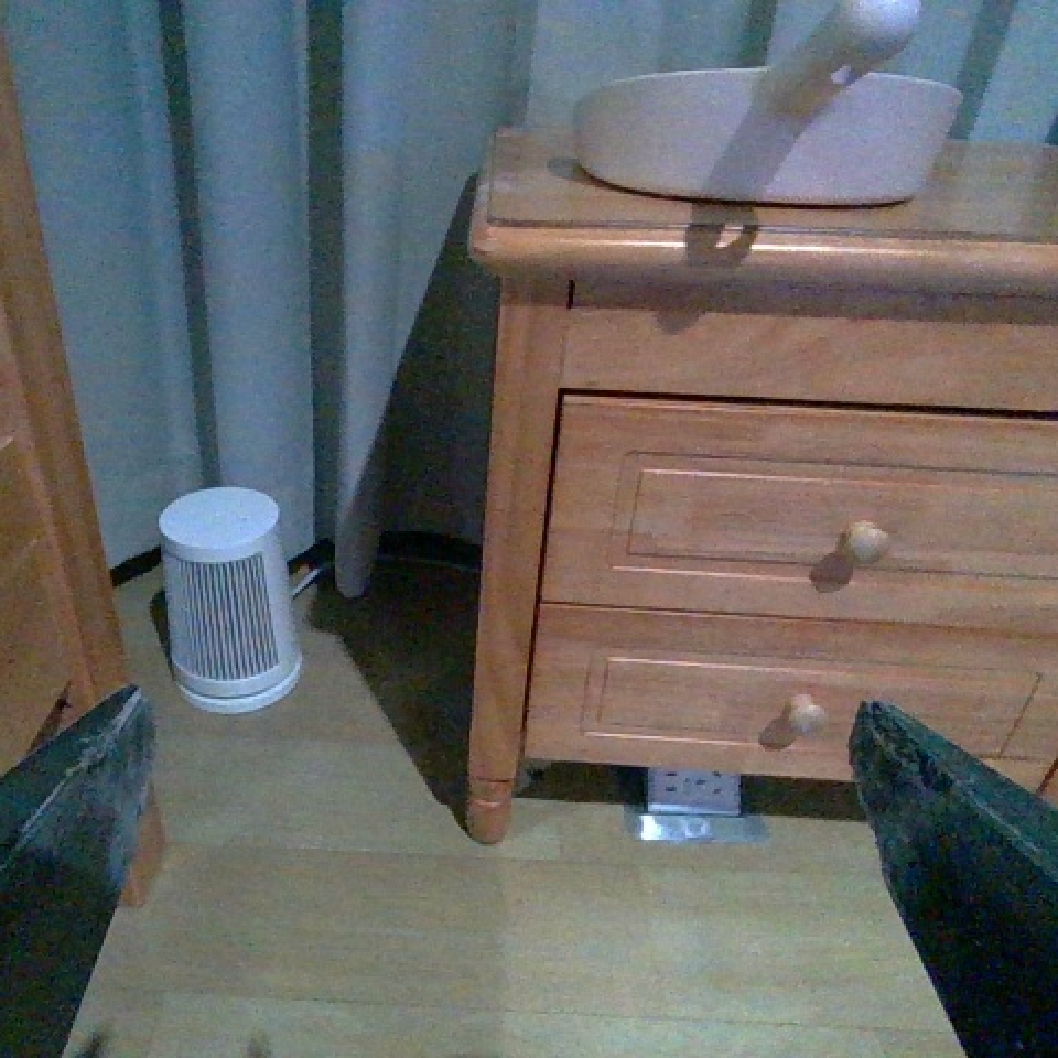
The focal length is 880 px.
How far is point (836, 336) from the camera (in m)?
0.45
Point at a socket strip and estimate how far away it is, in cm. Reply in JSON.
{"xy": [693, 799], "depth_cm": 73.6}
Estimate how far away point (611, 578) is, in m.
0.54
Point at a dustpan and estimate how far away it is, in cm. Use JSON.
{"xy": [768, 128], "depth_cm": 44.2}
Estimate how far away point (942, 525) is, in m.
0.50
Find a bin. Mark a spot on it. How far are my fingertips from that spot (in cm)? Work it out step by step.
Where the fingertips would meet: pixel (499, 726), depth ≈ 10.2 cm
Bin: pixel (232, 598), depth ≈ 80.5 cm
Forward = object depth - fingertip depth = 80.5 - 10.2 = 70.3 cm
Right of the fingertips ≈ -18.3 cm
Down from the fingertips ≈ 3.1 cm
Total distance = √(forward² + right² + down²) = √(70.3² + (-18.3)² + 3.1²) = 72.7 cm
